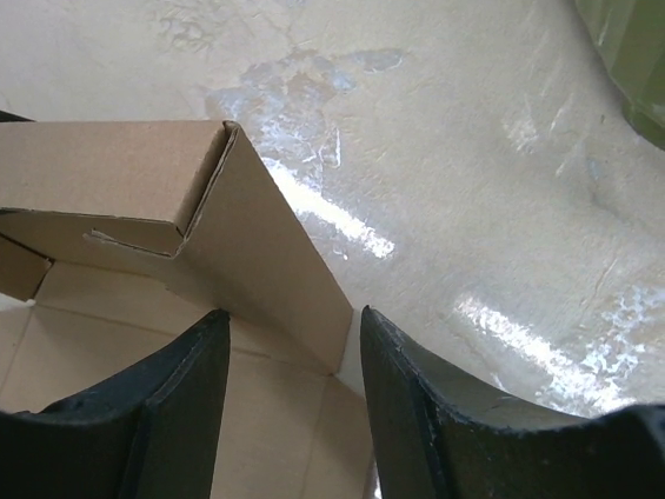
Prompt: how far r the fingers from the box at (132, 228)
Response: 6.5 cm from the fingertips.

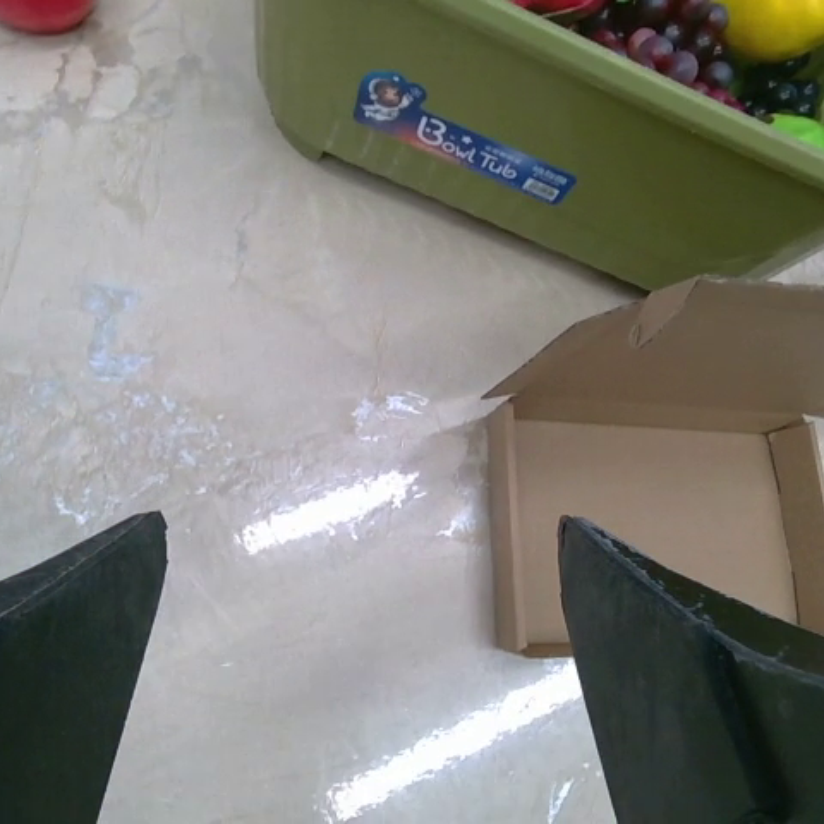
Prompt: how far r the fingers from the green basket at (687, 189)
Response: 26.4 cm from the fingertips.

